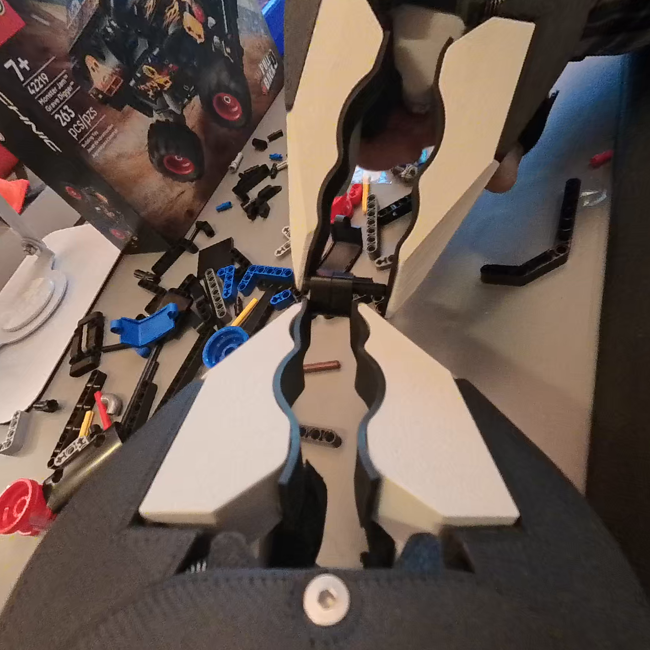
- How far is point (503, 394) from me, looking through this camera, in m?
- 0.167 metres.
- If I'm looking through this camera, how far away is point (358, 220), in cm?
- 26.9 centimetres.
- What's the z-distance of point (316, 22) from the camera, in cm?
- 13.2 centimetres.
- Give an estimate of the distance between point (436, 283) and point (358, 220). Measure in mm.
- 84 millimetres.
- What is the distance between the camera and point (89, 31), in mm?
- 261 millimetres.
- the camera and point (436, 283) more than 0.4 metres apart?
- Nope.
